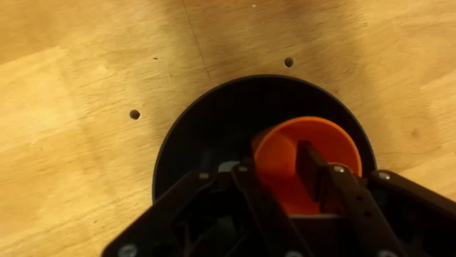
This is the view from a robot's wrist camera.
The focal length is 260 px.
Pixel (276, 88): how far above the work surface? approximately 6 centimetres
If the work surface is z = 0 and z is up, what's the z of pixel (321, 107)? approximately 6 centimetres
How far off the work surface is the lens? approximately 26 centimetres
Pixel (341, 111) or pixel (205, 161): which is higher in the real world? pixel (341, 111)
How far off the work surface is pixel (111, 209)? approximately 0 centimetres
